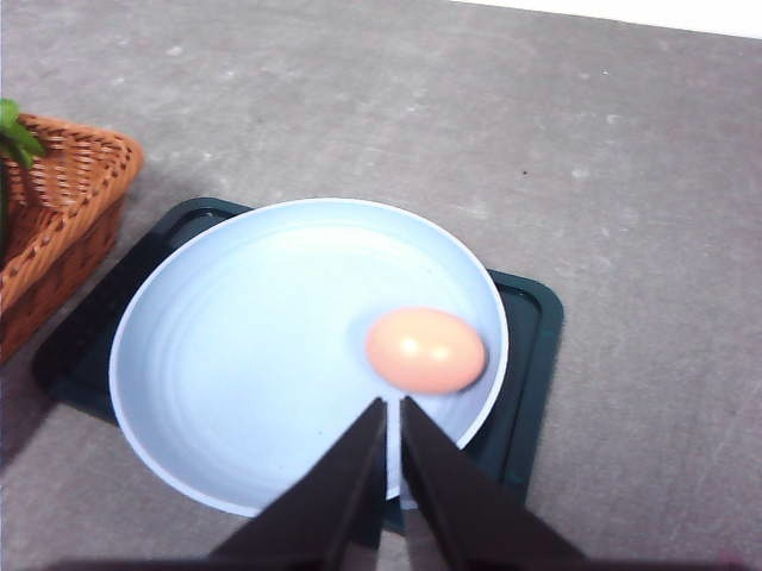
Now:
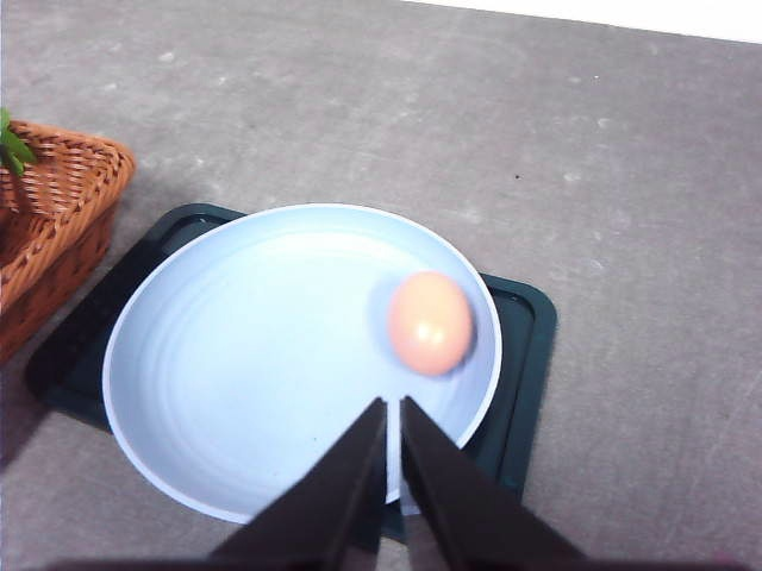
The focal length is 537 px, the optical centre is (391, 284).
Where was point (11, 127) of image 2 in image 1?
[20, 120]
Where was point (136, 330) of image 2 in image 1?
[143, 322]
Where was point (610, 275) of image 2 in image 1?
[617, 272]
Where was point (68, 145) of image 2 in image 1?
[77, 138]
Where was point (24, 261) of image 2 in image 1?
[32, 253]
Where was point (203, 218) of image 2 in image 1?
[210, 212]
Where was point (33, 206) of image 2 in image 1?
[41, 199]
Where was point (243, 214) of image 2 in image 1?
[250, 209]
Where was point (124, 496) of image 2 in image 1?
[130, 488]
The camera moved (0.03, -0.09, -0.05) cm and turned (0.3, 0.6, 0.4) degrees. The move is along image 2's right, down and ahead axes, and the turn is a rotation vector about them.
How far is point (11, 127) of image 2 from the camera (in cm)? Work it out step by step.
In image 1: (20, 120)
Lens distortion: small
Corrected for the turn = (20, 120) rotated by (-0.3, -0.6, -0.4) degrees = (11, 125)
Parallax in y = 125 − 127 = -2 px, too small to triangulate
Depth by eye ≈ 34.2 cm
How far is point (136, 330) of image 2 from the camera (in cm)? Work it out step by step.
In image 1: (143, 322)
Lens distortion: small
Corrected for the turn = (143, 322) rotated by (-0.3, -0.6, -0.4) degrees = (136, 327)
Parallax in y = 327 − 330 = -3 px, too small to triangulate
Depth by eye ≈ 28.5 cm
